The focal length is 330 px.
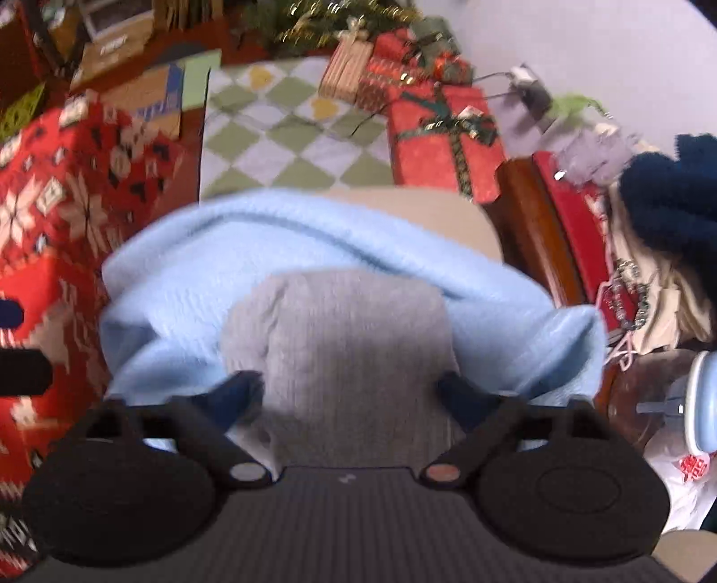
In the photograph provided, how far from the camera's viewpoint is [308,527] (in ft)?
0.145

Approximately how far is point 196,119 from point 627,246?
1018 mm

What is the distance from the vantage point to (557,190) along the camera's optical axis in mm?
225

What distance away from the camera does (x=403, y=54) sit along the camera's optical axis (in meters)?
0.757

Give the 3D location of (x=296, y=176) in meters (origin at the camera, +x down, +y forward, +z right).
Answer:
(-0.298, 0.783, -0.127)

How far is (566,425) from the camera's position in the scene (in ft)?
0.220

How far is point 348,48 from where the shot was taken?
827mm

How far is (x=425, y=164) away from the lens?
1.844ft

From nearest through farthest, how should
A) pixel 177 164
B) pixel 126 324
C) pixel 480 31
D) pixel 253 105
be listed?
pixel 126 324 < pixel 177 164 < pixel 480 31 < pixel 253 105

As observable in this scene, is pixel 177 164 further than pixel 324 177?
No

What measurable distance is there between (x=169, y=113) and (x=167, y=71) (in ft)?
0.873

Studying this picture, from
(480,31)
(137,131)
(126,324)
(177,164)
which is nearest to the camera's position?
(126,324)

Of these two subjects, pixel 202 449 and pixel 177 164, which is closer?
pixel 202 449

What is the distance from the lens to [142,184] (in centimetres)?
43.6

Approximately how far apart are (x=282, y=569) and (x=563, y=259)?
261 millimetres

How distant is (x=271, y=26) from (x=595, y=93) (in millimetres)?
1016

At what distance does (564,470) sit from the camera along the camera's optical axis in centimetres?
5.0

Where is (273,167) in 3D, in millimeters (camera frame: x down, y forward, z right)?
(-327, 785, -188)

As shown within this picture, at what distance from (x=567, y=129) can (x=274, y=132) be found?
0.718 m

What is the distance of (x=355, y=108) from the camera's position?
0.839 m

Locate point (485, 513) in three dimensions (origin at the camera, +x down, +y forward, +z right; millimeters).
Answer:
(37, 45, 24)

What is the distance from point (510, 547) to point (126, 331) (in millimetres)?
184
